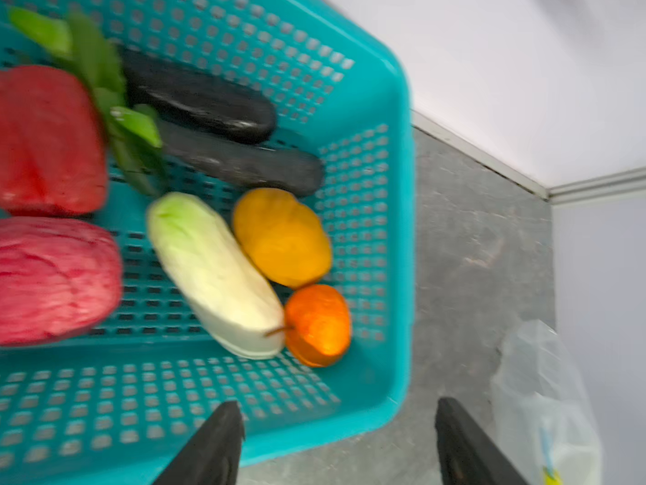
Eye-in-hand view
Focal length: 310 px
If the arm is centered on the yellow fruit at column 280, row 234 and needs to be centered on the red pepper at column 23, row 115, does it move left or right in the camera view? -> Left
Looking from the camera, should the label 'the red pepper at column 23, row 115 is on the left of the dark eggplant at column 247, row 166' be rejected? -> No
